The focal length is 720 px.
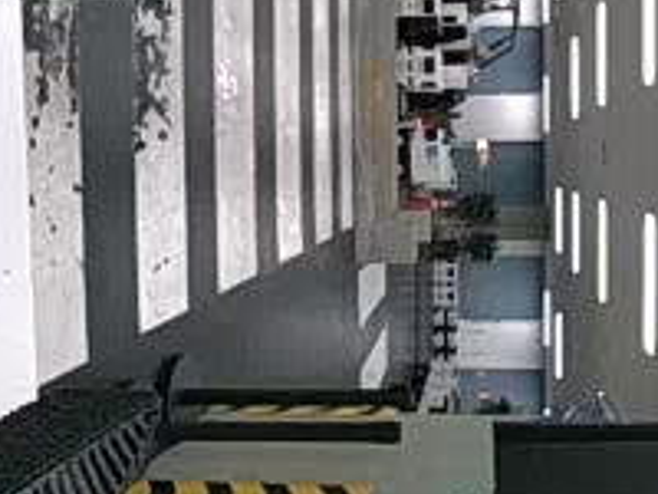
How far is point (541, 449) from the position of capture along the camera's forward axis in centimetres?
151.3

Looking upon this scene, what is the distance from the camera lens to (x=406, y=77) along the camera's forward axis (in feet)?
29.43

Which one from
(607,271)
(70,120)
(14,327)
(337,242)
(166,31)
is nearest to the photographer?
(14,327)

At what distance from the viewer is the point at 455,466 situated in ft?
8.27

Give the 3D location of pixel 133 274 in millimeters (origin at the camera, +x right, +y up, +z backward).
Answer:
(-636, -87, -2476)

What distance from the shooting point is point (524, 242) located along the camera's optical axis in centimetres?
1261.2

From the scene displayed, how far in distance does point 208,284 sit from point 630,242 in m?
5.17

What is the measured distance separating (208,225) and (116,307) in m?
0.82

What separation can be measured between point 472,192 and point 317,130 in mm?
8209

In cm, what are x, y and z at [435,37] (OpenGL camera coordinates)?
(138.7, 271.0, -899.2)

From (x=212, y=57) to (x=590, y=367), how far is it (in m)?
7.68

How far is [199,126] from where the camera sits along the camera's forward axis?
9.789 feet

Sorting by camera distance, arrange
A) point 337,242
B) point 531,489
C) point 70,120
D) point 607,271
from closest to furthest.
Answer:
point 531,489 → point 70,120 → point 337,242 → point 607,271

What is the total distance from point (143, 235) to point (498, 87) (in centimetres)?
1067.2

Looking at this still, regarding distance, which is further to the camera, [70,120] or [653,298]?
[653,298]

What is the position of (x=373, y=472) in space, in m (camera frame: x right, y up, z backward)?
(0.159, -0.760, -2.487)

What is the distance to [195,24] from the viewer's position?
290.5 cm

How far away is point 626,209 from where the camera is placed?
703.0cm

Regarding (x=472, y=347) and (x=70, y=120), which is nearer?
(x=70, y=120)

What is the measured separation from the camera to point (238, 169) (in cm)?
344.2

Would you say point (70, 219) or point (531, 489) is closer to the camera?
point (531, 489)

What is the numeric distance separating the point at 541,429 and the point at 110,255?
1430 mm

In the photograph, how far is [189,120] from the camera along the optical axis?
288.3cm
